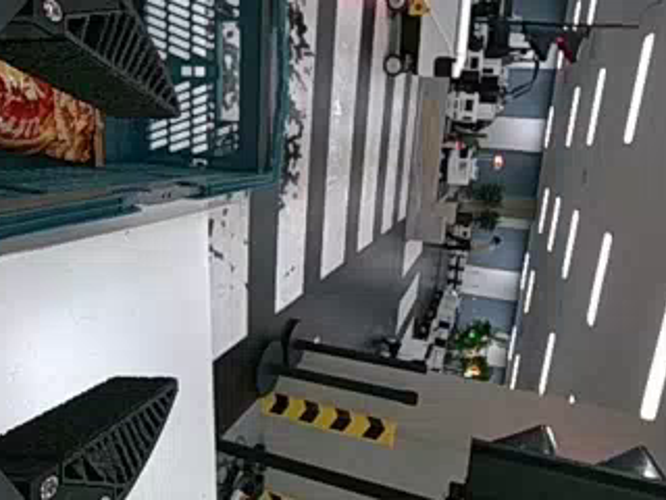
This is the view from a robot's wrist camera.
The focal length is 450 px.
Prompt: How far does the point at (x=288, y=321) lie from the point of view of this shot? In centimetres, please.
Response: 289.8 centimetres

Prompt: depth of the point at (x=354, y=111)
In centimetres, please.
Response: 354.8 centimetres

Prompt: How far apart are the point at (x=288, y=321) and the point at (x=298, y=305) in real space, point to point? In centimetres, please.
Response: 18.0 centimetres

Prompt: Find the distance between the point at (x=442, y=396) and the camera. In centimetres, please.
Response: 285.0 centimetres

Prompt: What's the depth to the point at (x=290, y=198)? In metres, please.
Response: 2.648 metres

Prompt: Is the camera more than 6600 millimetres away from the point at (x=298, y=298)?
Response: nope

